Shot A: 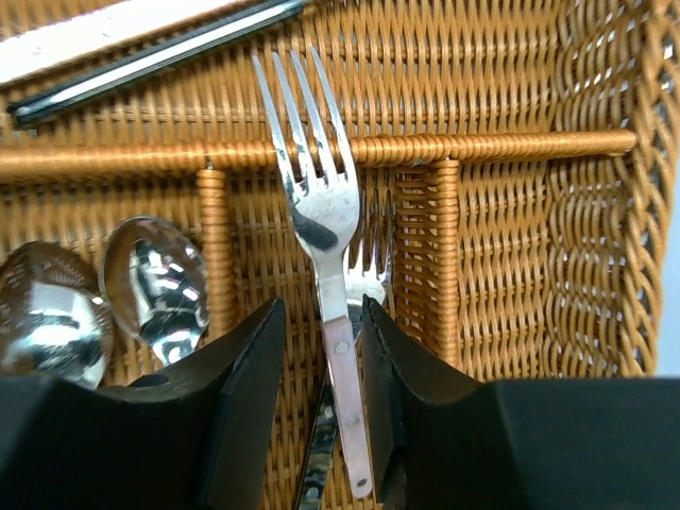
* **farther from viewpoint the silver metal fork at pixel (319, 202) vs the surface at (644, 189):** surface at (644, 189)
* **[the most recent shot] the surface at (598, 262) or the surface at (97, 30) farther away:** surface at (598, 262)
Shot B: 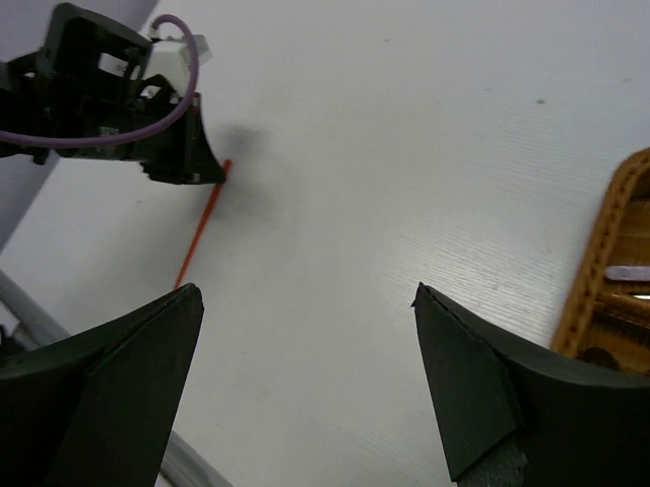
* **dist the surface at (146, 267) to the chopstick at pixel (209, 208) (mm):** 118
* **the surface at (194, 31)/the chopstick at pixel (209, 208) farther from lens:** surface at (194, 31)
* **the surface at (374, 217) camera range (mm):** 425
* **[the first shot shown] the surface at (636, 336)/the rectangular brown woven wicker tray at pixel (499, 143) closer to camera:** rectangular brown woven wicker tray at pixel (499, 143)
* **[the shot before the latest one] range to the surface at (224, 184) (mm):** 134
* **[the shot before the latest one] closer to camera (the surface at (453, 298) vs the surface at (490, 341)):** surface at (453, 298)
